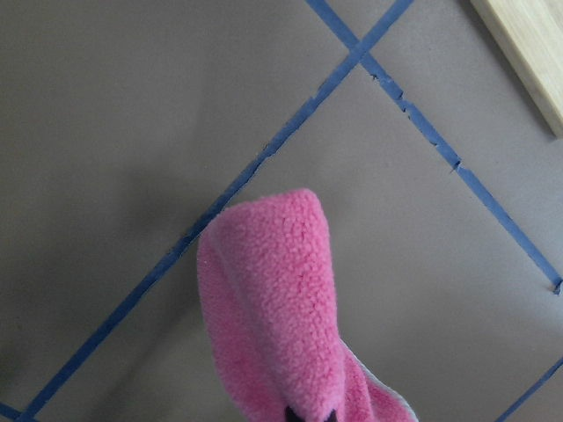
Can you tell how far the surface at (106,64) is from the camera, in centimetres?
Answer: 26.7
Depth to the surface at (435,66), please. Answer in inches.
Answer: 12.2
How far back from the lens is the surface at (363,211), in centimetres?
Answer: 33.6
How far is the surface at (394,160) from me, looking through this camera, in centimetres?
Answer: 32.7
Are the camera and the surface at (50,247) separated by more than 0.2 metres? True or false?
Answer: True.
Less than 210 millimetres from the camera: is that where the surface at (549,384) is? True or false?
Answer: False.
